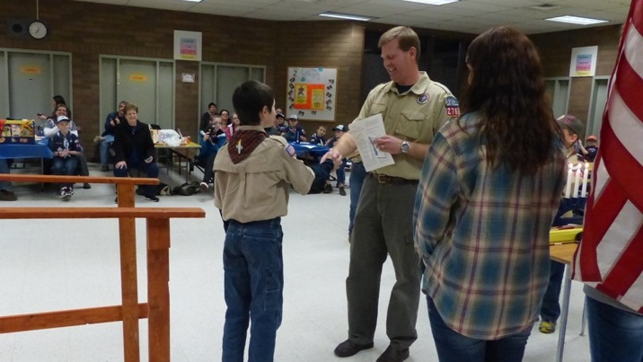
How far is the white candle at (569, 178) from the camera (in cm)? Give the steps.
Opposite edges: (573, 163), (568, 198)
True span ≈ 18.8 cm
Span in pixels = √((573 − 568)² + (198 − 163)²) = 35 px
Focal length ≈ 520 px
Distance from the camera = focal length × true span / span in pixels = 520 × 18.8 / 35 = 279.3 cm
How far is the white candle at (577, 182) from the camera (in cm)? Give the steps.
Opposite edges: (576, 164), (576, 197)
True span ≈ 17.5 cm
Span in pixels = 197 − 164 = 33 px
Distance from the camera = focal length × true span / span in pixels = 520 × 17.5 / 33 = 275.8 cm
